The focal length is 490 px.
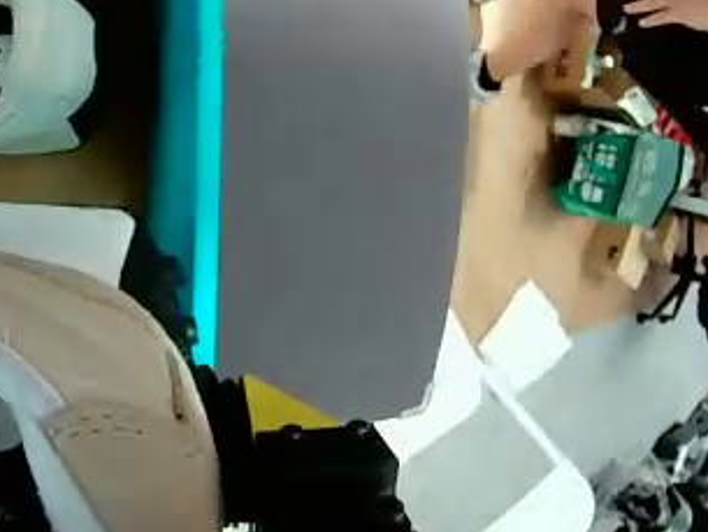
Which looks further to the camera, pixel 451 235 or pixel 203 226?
pixel 451 235

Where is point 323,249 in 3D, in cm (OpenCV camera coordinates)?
(-2.1, -1.1, 34.1)

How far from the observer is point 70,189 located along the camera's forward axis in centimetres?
24.4

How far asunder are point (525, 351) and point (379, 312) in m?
1.498

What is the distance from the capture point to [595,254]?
1744mm

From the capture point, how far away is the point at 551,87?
1.390m

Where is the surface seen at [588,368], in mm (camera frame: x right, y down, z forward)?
(1077, 476, 2006)

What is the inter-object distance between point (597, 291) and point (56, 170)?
205.5 cm

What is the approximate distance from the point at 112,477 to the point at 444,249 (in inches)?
13.97

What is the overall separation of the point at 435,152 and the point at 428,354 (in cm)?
16.8

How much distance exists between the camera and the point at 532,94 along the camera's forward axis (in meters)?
1.414

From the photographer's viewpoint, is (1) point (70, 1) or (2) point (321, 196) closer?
(1) point (70, 1)

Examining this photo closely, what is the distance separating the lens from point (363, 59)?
315mm

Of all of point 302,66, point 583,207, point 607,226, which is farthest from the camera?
point 607,226

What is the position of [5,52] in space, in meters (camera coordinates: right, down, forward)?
(-0.159, -0.099, 0.171)

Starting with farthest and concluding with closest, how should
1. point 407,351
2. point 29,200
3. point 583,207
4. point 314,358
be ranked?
point 583,207 > point 407,351 > point 314,358 > point 29,200

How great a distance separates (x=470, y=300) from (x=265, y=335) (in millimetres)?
1245

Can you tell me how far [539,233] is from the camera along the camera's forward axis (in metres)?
1.581

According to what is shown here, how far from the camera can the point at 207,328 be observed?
16.7 centimetres

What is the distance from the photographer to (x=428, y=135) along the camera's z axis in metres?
0.357

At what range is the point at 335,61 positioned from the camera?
30.6 cm

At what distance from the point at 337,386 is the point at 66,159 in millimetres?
260

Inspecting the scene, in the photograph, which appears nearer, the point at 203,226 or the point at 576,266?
the point at 203,226
